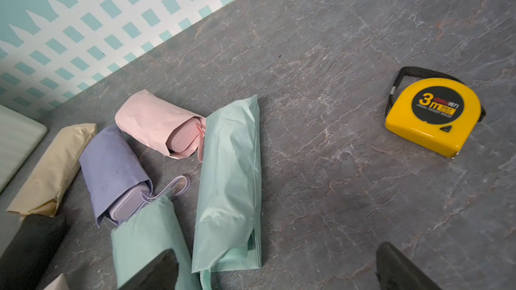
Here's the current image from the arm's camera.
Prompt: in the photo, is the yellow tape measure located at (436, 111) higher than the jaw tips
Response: yes

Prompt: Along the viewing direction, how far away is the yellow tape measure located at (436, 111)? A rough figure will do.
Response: 6 in

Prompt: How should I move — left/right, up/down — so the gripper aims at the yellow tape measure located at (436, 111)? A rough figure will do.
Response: 5 in to the right, then 2 in up

